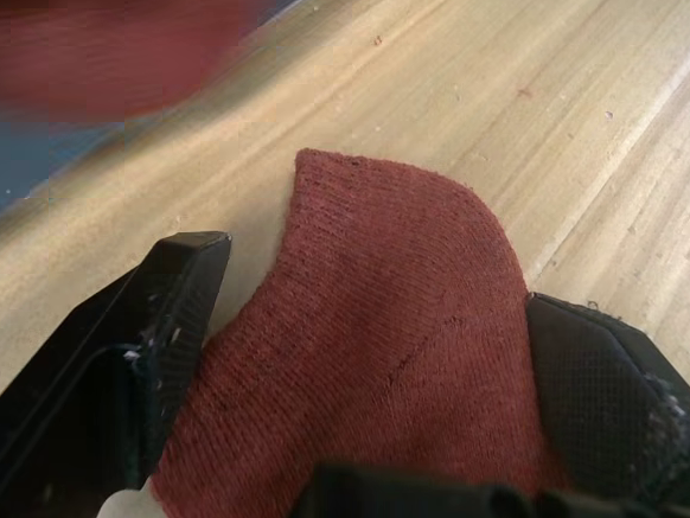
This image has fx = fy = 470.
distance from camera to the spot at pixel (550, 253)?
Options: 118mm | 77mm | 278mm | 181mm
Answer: 118mm
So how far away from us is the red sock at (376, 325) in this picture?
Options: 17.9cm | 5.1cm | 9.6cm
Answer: 9.6cm
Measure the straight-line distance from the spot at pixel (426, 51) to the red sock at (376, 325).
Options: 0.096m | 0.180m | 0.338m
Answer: 0.096m
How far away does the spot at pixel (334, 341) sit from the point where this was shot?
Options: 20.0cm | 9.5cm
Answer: 9.5cm
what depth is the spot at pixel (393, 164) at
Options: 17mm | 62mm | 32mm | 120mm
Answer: 120mm
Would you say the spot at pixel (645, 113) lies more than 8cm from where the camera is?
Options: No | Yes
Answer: Yes
